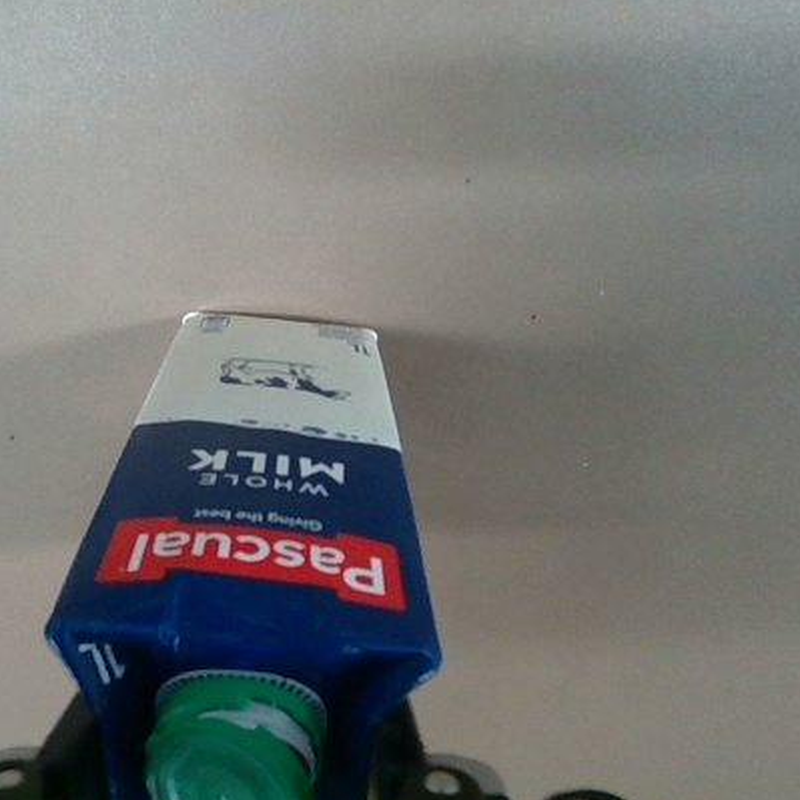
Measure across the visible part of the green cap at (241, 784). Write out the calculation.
Real size ≈ 2.8 cm
Edge pixels: (149, 789), (311, 781)
Size in pixels = √((311 − 149)² + (789 − 781)²) = 162 px
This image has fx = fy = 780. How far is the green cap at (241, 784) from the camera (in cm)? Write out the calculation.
Distance = focal length × real size / size in pixels = 780 × 2.8 / 162 = 13.5 cm
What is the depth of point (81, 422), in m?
0.323
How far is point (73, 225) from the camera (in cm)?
28.8
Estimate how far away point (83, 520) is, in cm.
34.5
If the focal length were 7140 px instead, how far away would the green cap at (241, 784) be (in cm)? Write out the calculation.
Distance = focal length × real size / size in pixels = 7140 × 2.8 / 162 = 123.4 cm
